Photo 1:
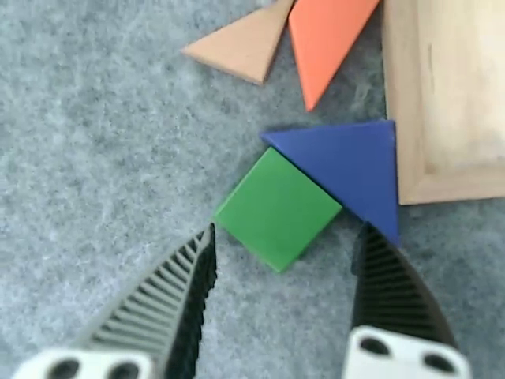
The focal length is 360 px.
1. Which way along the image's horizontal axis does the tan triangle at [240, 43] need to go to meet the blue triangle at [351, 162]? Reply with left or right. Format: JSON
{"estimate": "right"}
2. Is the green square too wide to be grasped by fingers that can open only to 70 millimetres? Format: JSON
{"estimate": false}
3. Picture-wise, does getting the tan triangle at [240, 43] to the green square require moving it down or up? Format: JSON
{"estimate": "down"}
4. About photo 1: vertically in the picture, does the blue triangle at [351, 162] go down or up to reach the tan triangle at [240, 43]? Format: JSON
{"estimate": "up"}
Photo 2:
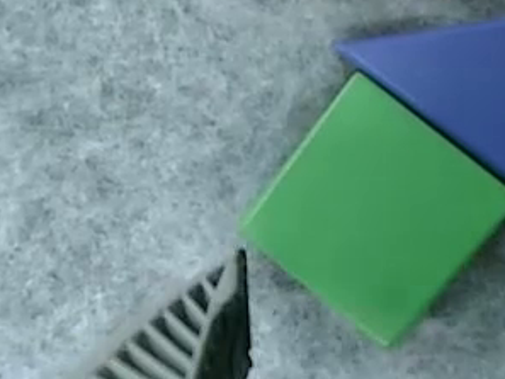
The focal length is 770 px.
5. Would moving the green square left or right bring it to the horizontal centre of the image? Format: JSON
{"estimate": "left"}
